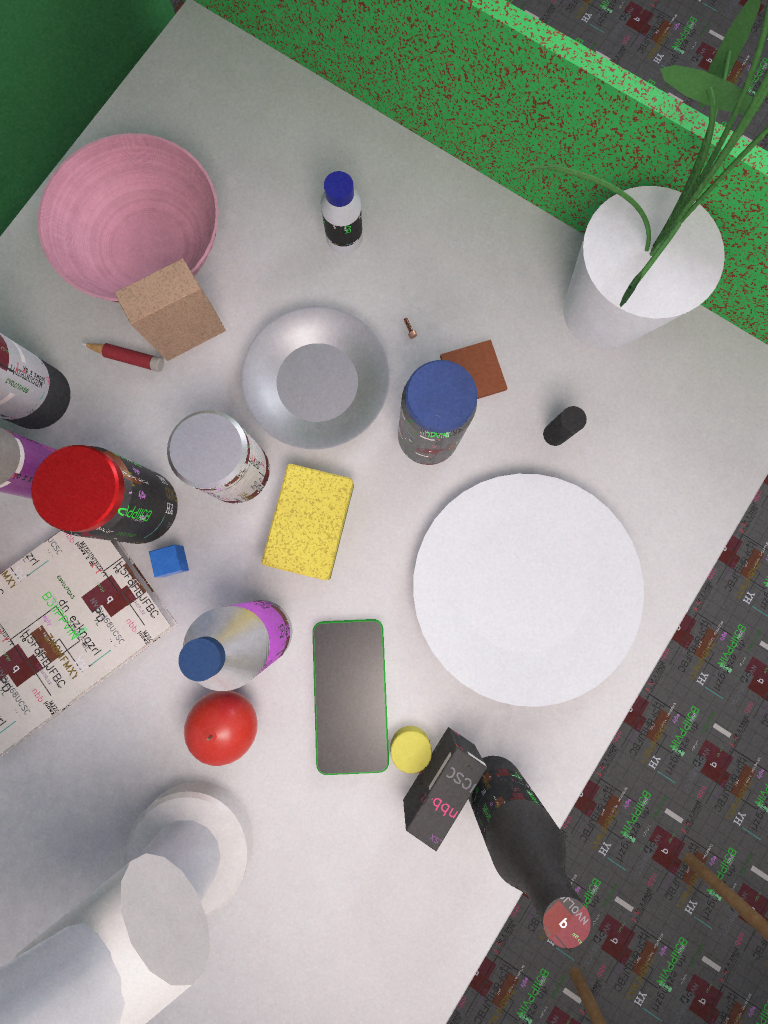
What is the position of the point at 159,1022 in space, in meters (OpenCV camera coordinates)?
(-0.223, 0.507, 0.553)

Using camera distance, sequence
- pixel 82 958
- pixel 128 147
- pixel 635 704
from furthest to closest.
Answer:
pixel 635 704 → pixel 128 147 → pixel 82 958

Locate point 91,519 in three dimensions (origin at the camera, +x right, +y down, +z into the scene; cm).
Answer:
(-24.9, 0.6, 47.3)

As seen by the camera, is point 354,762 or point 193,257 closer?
point 354,762

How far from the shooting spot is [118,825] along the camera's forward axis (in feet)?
1.89

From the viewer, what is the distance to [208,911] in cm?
53.3

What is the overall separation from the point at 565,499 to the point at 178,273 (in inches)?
17.96

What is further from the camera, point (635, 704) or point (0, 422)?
point (635, 704)

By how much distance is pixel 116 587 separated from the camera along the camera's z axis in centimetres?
58.3

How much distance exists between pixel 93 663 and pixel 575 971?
1.38 m

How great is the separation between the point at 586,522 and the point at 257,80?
65.4 centimetres

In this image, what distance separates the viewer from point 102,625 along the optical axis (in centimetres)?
57.8

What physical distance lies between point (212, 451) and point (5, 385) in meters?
0.21

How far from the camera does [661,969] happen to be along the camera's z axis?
51.58 inches

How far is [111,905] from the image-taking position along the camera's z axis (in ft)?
1.22

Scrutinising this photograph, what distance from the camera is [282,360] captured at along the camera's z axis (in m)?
0.63

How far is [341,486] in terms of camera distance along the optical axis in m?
0.58
